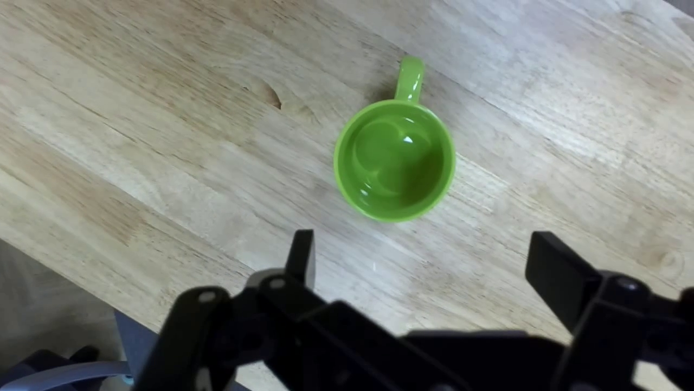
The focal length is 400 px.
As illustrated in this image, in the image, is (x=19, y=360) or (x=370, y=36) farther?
(x=19, y=360)

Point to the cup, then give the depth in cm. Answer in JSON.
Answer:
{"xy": [395, 162], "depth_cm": 35.9}

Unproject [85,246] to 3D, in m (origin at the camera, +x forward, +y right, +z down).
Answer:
(0.422, -0.279, 0.052)

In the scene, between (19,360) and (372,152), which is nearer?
(372,152)

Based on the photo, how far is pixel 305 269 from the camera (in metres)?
0.128

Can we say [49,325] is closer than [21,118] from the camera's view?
No

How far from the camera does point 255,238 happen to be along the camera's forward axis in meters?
0.400

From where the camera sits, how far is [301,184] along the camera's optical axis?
386 millimetres

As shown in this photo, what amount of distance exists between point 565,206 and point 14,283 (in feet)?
5.252

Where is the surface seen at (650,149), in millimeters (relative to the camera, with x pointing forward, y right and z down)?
(349, 264, -43)

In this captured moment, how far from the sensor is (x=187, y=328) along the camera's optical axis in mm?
96

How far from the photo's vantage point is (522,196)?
0.367m

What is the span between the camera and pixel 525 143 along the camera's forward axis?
1.177 ft

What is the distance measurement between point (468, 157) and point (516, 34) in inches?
4.40

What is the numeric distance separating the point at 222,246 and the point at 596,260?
0.360 m

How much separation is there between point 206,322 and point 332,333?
1.29 inches

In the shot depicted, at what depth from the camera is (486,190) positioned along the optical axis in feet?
1.211

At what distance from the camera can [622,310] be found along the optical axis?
0.096m
